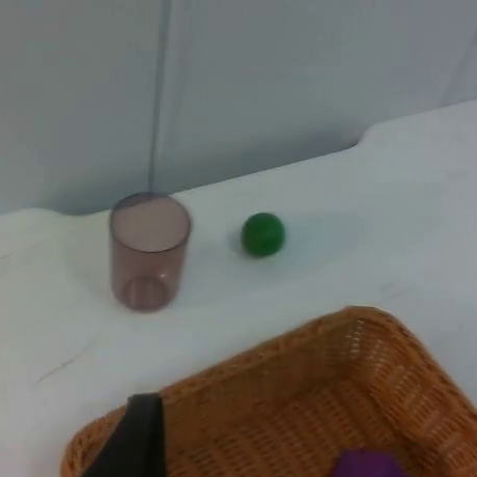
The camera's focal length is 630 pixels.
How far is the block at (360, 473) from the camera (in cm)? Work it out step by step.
Real size ≈ 5.5 cm
Edge pixels: (332, 473), (407, 473)
Size in pixels = 407 − 332 = 75 px
Depth = focal length × real size ÷ size in pixels = 630 × 5.5 ÷ 75 = 46.2 cm
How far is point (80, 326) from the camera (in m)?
0.589
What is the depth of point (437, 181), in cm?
75.9
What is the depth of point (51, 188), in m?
0.681
